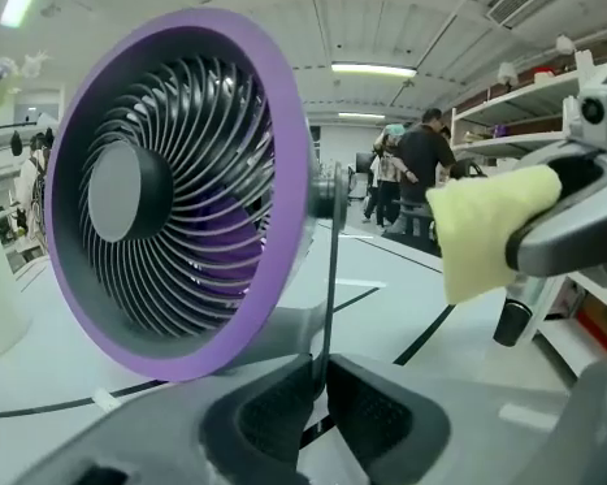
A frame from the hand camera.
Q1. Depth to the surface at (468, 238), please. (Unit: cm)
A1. About 7.2 centimeters.

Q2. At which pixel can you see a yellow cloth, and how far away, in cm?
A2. (489, 229), 6.7 centimeters

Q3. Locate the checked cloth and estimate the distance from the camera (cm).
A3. Can't see any checked cloth.

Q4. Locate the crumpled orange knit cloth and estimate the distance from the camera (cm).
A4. Not in this picture.

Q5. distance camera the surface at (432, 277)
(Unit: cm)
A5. About 22.7 centimeters.

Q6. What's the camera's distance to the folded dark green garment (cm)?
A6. No folded dark green garment visible.

